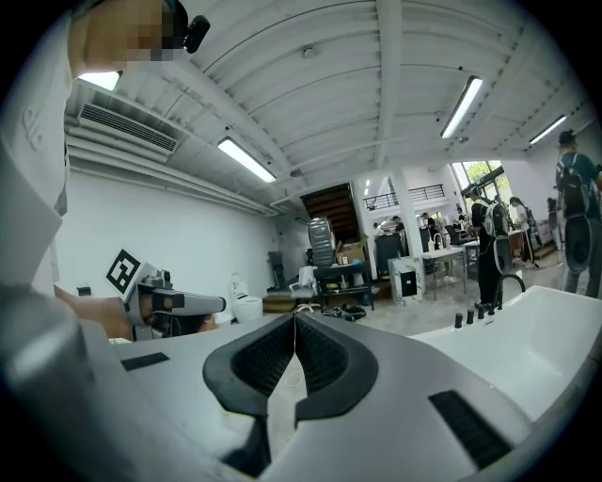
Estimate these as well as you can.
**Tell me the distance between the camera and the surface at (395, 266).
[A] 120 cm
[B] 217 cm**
B

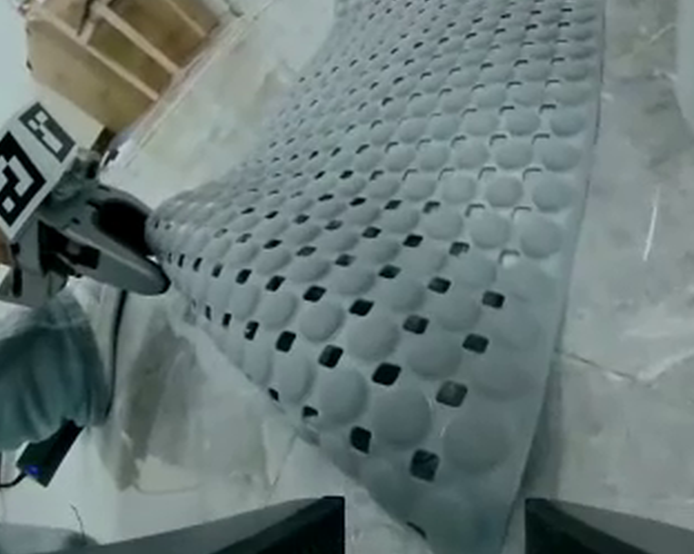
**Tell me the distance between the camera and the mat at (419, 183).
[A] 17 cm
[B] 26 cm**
A

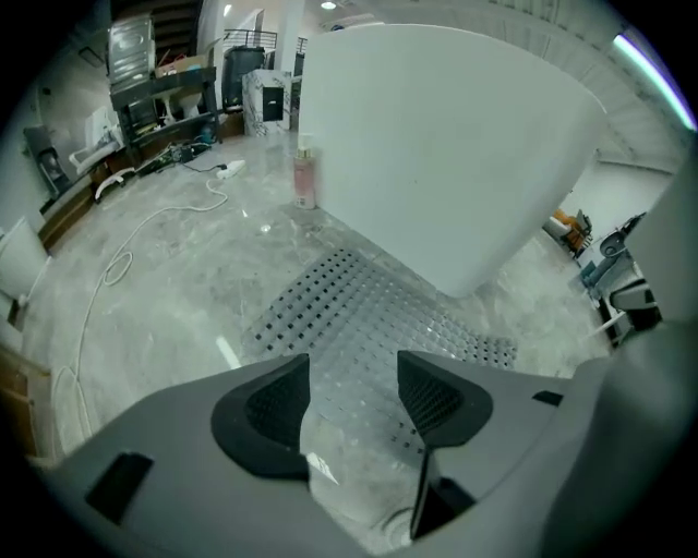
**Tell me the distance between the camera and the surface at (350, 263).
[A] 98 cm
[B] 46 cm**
B

